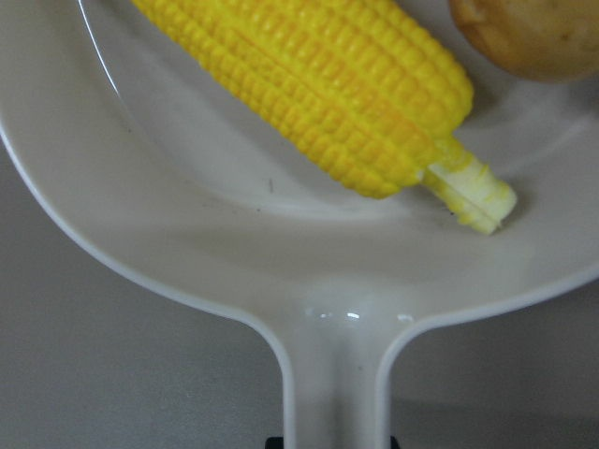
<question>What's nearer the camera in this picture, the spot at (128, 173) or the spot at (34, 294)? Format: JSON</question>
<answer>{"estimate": "spot at (128, 173)"}</answer>
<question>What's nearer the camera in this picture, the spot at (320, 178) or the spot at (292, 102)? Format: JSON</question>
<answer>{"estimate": "spot at (292, 102)"}</answer>
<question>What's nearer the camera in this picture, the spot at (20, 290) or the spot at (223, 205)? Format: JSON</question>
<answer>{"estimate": "spot at (223, 205)"}</answer>
